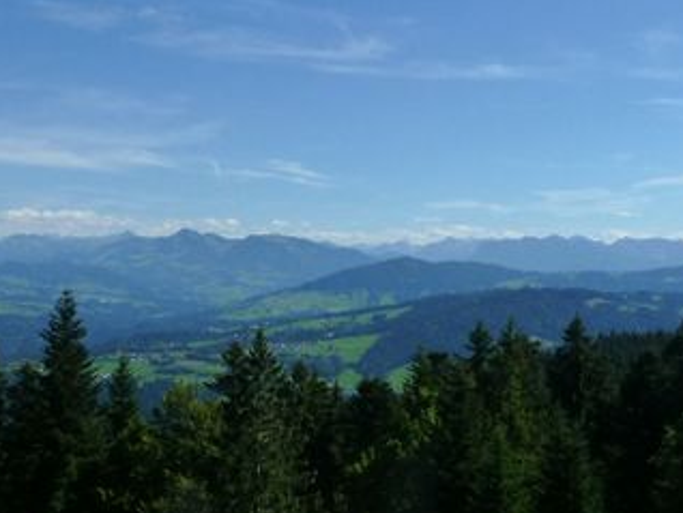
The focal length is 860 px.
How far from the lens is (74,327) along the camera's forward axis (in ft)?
138

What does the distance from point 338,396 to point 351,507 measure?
1947 centimetres

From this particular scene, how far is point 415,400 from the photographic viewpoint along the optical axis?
54984 mm

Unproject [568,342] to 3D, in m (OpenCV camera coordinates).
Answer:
(17.39, 6.55, 66.46)

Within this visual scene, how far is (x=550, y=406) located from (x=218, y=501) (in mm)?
24158

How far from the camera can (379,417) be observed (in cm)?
5414

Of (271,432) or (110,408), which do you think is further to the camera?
(110,408)

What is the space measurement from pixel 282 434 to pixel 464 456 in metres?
8.40

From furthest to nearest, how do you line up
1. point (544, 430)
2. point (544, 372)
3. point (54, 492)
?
1. point (544, 372)
2. point (544, 430)
3. point (54, 492)

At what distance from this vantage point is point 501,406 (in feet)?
161

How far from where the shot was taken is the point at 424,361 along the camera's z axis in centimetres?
5943

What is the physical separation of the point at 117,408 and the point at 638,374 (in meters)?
37.2

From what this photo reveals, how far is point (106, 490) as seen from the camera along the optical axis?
131ft

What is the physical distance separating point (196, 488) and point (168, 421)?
7.39 meters

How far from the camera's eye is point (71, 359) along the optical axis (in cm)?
3982

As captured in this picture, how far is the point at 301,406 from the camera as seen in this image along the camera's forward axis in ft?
179

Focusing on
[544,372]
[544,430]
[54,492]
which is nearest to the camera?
[54,492]

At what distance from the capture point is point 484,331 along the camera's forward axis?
67.6 metres

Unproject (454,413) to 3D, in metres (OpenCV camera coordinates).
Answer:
(5.14, 7.11, 39.58)

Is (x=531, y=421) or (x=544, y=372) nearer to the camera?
(x=531, y=421)

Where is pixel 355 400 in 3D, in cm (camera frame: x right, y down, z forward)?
(96, 990, 5995)

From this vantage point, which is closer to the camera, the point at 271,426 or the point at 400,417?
the point at 271,426

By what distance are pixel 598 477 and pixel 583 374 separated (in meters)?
19.1
